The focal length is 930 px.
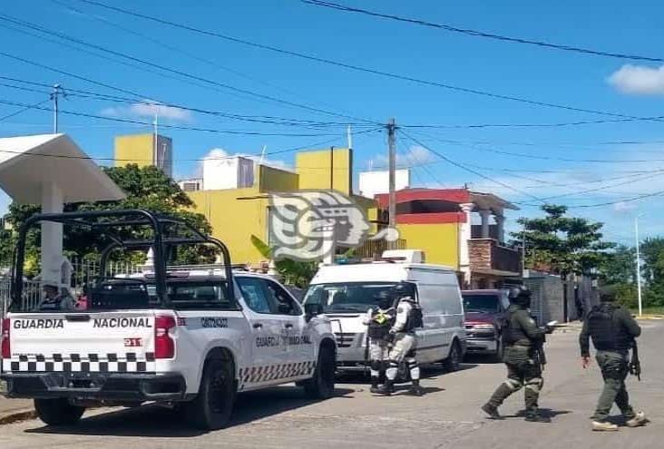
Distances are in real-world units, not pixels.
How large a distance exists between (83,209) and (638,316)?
48943 millimetres

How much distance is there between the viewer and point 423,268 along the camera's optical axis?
17.7 metres

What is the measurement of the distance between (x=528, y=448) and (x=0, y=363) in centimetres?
692

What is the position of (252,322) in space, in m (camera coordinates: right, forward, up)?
(-1.00, 11.63, -1.23)

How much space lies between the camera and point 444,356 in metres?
18.3

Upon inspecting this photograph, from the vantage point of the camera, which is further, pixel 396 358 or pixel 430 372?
pixel 430 372

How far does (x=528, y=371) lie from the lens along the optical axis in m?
11.4

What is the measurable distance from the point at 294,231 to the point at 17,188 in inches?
541

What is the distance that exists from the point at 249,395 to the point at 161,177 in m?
17.8

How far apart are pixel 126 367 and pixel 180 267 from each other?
2.70 m

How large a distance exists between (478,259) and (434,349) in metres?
23.0

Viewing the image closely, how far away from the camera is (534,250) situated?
57.9 meters

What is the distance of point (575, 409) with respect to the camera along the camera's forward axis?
1282cm

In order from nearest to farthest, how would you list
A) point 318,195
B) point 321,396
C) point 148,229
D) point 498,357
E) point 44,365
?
1. point 44,365
2. point 321,396
3. point 498,357
4. point 148,229
5. point 318,195

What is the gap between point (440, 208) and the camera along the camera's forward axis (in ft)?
148

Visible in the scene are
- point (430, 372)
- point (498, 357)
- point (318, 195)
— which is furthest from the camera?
point (318, 195)

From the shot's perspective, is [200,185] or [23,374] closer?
[23,374]

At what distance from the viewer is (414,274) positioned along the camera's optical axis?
1716 centimetres

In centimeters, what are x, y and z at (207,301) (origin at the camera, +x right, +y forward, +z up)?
(-156, 1156, -96)

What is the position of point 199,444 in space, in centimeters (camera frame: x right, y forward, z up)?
(-138, 965, -230)

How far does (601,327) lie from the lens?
10938 mm

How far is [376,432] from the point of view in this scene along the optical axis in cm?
1064

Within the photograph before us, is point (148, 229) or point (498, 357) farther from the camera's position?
point (148, 229)
